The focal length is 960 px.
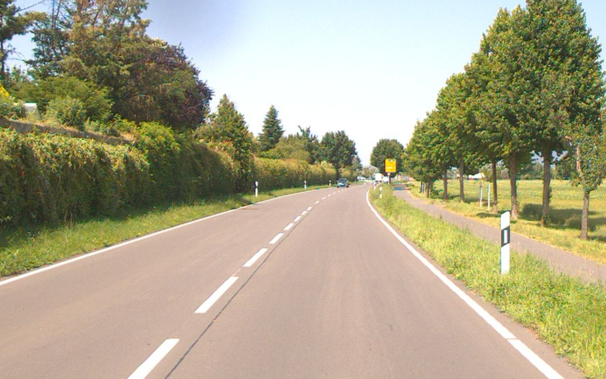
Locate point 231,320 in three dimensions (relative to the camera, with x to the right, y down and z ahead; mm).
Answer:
(-786, 1370, 10636)

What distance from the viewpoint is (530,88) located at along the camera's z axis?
1774 inches

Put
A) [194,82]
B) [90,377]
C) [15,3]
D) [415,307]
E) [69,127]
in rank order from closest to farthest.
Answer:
[90,377] → [415,307] → [69,127] → [15,3] → [194,82]

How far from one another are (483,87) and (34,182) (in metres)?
36.8

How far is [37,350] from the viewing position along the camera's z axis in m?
8.71

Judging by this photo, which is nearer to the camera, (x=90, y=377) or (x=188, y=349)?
(x=90, y=377)

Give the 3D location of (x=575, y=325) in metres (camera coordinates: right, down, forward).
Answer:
(2.59, 1.23, 9.01)

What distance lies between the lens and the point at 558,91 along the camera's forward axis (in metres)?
40.0

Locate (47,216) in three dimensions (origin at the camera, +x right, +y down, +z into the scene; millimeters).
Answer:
(-6283, 645, 23987)

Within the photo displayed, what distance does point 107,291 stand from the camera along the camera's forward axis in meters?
13.2

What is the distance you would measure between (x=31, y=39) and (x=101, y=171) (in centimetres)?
1749

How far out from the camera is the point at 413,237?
81.6 feet

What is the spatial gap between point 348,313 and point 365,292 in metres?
2.14

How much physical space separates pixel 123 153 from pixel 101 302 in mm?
20335

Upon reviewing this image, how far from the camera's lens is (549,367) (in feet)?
25.8

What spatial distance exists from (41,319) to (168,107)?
36.6 meters

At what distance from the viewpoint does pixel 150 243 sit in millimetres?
22828

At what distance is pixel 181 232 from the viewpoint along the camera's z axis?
26669 millimetres

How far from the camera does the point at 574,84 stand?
1757 inches

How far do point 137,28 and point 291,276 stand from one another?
3212cm

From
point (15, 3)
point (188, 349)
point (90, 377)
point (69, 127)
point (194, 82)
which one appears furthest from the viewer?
point (194, 82)

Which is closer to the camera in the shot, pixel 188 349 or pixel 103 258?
pixel 188 349
